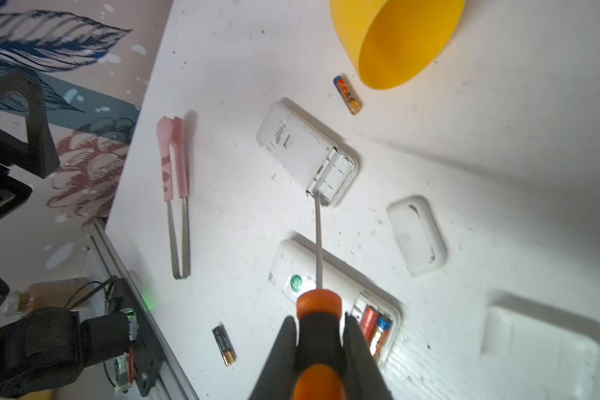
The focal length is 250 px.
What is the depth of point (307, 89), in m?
0.28
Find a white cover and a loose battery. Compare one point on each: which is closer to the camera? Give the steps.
White cover: pixel (417, 236), depth ≈ 18.8 cm
Loose battery: pixel (347, 95), depth ≈ 23.9 cm
Compare the depths: 18.8 < 23.9
Closer to the camera: white cover
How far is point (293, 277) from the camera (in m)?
0.24
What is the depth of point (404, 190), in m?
0.21
